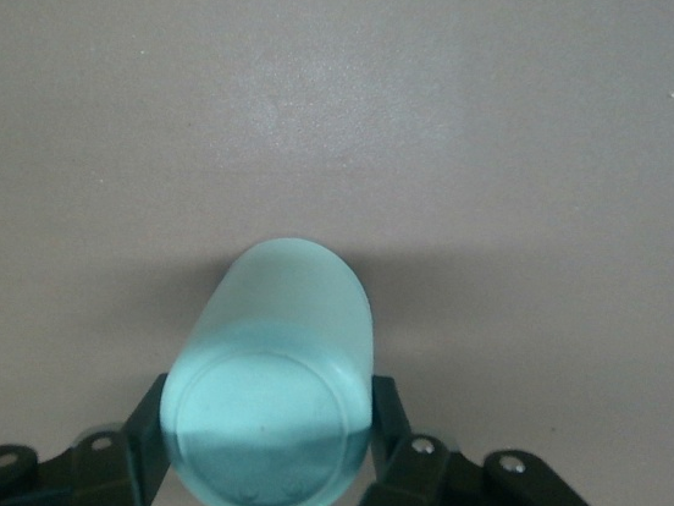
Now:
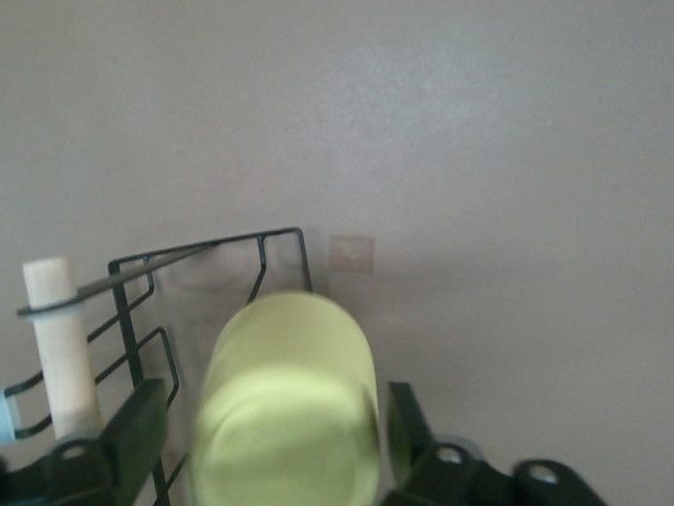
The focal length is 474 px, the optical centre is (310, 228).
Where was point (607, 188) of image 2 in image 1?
[211, 162]
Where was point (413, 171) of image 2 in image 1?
out of view
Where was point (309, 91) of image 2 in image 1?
out of view
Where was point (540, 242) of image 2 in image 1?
[111, 229]
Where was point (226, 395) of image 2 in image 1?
moved
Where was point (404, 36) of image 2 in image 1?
out of view
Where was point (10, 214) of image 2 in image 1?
out of view
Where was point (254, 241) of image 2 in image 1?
out of view
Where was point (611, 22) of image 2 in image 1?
out of view
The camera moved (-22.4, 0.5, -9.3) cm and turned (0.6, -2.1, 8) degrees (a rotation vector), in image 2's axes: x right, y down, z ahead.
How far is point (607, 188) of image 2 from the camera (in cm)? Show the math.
Match in image 1: (211, 162)
Lens distortion: small
Corrected for the turn = (211, 162) rotated by (-0.6, 2.1, -8) degrees = (221, 181)
Shift in x = 221 - 607 = -386 px
Pixels from centre = 221 - 310 = -89 px
Depth = (focal length * move right - pixels from centre * move ahead) / shift = (474 * (-22.4) - (-89) * (-9.3)) / (-386) = (-10617.6 - 827.7) / (-386) = -11445.3 / (-386) = 29.7 cm
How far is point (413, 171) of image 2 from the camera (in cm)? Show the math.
Match in image 1: out of view, so can't triangulate
Depth by eye: about 30.4 cm
